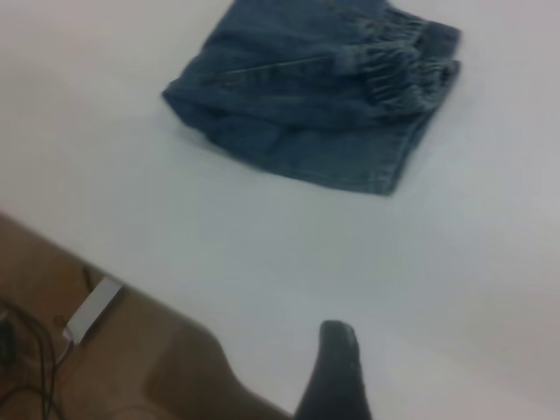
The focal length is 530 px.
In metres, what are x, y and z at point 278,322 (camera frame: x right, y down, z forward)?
(0.003, 0.090, 0.447)

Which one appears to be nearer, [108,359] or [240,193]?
[240,193]

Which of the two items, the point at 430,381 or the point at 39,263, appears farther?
the point at 39,263

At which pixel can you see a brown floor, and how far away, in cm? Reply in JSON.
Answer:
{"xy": [53, 290], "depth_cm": 157.7}

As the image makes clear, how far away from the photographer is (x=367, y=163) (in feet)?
1.659

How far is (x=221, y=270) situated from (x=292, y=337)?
0.295ft

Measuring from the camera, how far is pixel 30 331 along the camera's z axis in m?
1.518

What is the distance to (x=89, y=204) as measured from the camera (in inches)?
20.80

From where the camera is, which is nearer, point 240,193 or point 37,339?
point 240,193

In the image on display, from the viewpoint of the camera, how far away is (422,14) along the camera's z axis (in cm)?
62.1

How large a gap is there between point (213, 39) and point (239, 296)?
11.97 inches

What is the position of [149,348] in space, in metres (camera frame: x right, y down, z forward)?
(-0.337, 0.357, 1.427)

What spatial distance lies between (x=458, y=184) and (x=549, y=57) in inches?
7.46

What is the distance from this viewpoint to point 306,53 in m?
0.561

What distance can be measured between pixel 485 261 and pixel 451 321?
0.200 feet

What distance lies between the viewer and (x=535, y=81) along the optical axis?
0.546m

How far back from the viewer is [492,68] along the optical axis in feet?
1.849

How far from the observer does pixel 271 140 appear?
21.17 inches
